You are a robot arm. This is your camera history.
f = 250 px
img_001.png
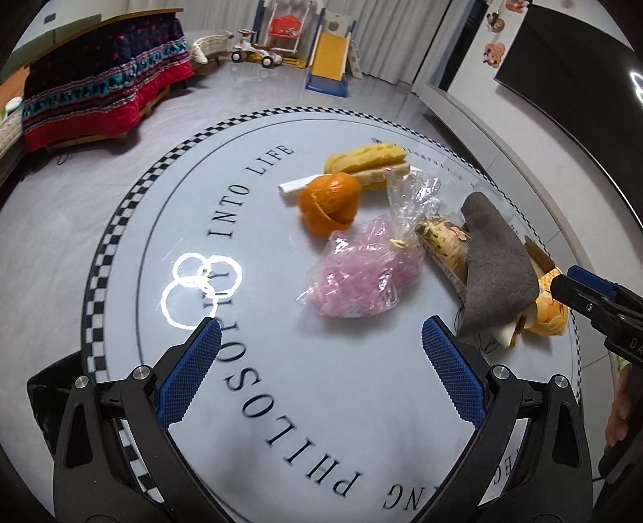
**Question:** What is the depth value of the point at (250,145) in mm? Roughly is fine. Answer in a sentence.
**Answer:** The depth at the point at (250,145) is 315 mm.

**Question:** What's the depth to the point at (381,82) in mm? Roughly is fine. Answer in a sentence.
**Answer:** From the viewpoint of this photo, the point at (381,82) is 2842 mm away.

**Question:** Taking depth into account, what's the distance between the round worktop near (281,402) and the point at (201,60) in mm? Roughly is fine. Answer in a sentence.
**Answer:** The distance of the round worktop near (281,402) from the point at (201,60) is about 1949 mm.

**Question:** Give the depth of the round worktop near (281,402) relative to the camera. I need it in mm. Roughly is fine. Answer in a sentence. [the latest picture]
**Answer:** From where the picture was taken, the round worktop near (281,402) is about 152 mm away.

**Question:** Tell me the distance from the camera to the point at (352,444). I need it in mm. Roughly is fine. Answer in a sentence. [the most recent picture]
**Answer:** Measured from the camera, the point at (352,444) is 143 mm away.

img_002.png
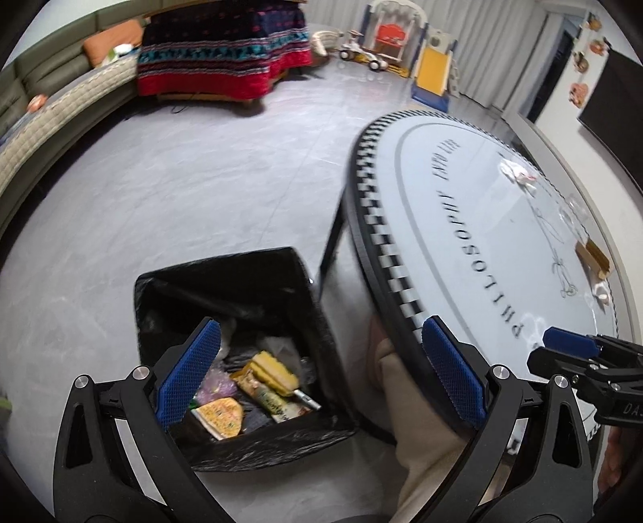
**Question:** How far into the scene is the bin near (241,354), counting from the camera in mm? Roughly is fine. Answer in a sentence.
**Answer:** The bin near (241,354) has a depth from the camera of 524 mm.

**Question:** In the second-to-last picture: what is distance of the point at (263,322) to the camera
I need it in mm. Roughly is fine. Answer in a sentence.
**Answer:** From the lens, the point at (263,322) is about 183 mm away.

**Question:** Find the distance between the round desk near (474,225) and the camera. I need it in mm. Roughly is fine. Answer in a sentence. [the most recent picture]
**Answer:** The round desk near (474,225) lies at roughly 285 mm from the camera.

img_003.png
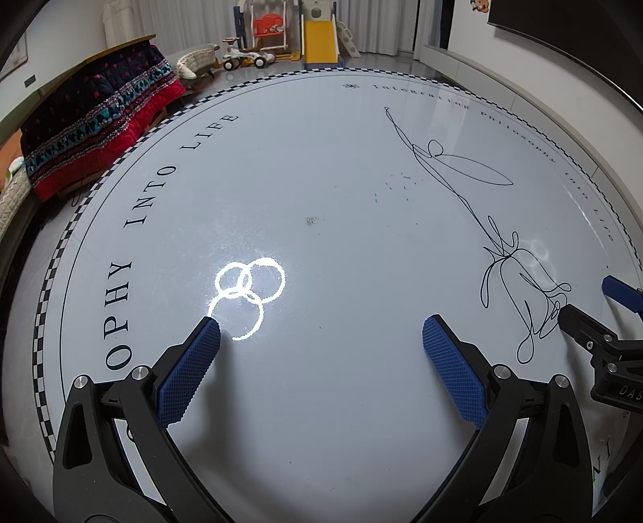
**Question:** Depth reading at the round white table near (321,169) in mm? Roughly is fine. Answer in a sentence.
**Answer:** The distance from the camera to the round white table near (321,169) is 187 mm.

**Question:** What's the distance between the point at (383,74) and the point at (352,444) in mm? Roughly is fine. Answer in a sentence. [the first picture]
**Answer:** The distance separating the point at (383,74) and the point at (352,444) is roughly 3967 mm.

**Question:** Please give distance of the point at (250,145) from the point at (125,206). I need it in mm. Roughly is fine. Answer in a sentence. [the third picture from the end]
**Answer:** Taking depth into account, the point at (250,145) and the point at (125,206) are 190 mm apart.

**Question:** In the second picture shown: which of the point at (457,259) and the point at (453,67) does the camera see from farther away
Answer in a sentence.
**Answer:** Of the point at (457,259) and the point at (453,67), the more remote from the camera is the point at (453,67).

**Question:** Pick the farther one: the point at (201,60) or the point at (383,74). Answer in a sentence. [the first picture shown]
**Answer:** Of the point at (201,60) and the point at (383,74), the one farther from the camera is the point at (383,74).

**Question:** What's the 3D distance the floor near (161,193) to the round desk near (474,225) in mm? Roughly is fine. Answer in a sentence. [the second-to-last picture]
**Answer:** The distance separating the floor near (161,193) and the round desk near (474,225) is roughly 953 mm.

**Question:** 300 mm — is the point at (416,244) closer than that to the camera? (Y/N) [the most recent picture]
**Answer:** Y

